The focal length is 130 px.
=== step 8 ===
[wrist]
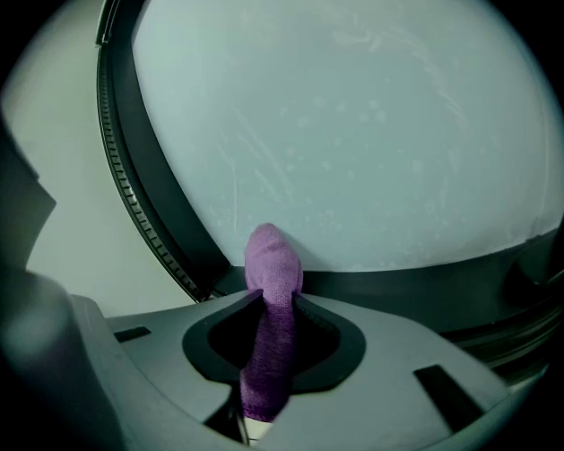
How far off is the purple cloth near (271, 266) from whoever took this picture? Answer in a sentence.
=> It's 0.108 meters away.
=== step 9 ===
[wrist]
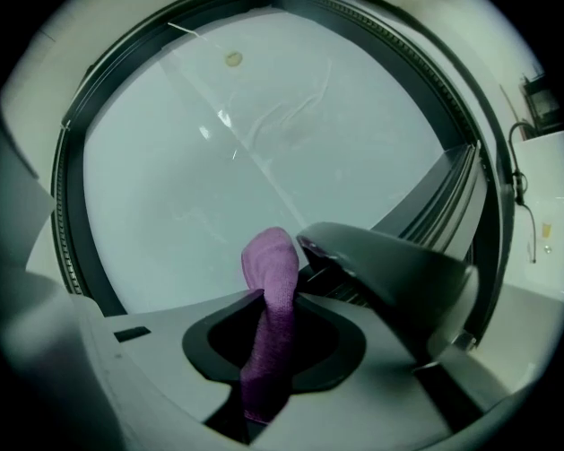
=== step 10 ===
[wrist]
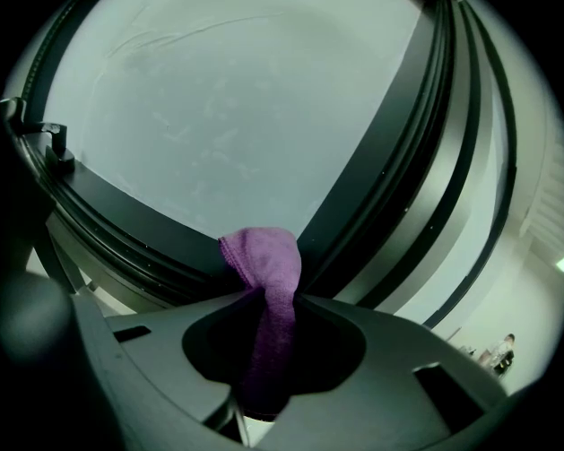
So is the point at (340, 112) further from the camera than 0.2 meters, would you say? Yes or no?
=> No.
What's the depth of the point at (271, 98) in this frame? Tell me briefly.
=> Approximately 0.095 meters.
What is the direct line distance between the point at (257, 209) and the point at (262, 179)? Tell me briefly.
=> Around 0.032 meters.
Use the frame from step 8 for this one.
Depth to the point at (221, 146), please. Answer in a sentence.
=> The camera is 0.107 meters from the point at (221, 146).
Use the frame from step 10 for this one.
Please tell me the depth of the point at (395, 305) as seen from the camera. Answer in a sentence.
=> It's about 0.091 meters away.
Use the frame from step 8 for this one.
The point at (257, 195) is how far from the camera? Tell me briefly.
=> 0.118 meters from the camera.
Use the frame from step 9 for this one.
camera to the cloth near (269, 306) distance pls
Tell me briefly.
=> 0.095 meters or so.
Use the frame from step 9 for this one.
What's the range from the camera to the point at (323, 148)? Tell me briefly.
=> Approximately 0.158 meters.
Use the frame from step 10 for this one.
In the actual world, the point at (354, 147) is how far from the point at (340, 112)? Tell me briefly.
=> Just about 0.038 meters.
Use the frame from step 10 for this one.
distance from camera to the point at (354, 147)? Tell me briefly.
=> Estimated at 0.118 meters.
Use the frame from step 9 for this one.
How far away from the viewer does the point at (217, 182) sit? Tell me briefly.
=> 0.156 meters from the camera.
